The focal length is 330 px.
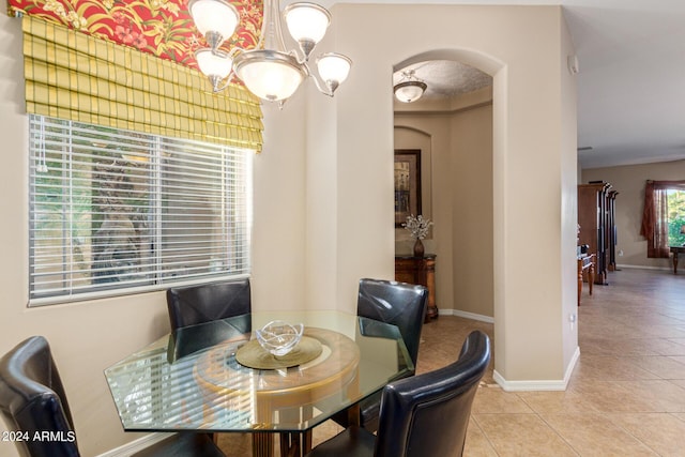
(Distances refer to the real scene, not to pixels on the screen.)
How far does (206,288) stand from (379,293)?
1.06 metres

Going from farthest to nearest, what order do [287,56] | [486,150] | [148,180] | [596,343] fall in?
1. [486,150]
2. [596,343]
3. [148,180]
4. [287,56]

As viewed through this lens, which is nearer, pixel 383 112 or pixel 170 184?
pixel 170 184

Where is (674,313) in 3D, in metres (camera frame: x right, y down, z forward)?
(4.59, 1.17, 4.62)

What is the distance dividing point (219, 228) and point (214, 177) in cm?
36

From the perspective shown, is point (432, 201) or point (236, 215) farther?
point (432, 201)

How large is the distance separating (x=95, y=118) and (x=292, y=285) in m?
1.61

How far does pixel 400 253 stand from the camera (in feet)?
14.5

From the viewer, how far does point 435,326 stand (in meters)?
4.02

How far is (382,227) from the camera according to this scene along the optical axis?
8.25 ft

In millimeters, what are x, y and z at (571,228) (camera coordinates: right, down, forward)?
(1877, 0, 2750)

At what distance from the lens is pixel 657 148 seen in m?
7.19

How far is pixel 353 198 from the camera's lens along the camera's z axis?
8.05ft

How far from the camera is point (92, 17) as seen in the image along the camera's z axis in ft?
5.49

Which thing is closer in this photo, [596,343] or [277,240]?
[277,240]

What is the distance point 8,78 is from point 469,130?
13.9ft

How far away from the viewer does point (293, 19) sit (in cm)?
133

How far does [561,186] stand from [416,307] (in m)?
1.59

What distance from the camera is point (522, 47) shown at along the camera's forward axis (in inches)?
98.9

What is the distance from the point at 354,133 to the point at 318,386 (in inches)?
70.8

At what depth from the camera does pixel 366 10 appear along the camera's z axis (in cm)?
247

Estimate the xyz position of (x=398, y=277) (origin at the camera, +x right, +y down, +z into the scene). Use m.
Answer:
(0.69, 0.60, 4.09)

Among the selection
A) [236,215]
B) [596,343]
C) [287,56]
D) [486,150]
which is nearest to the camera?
[287,56]
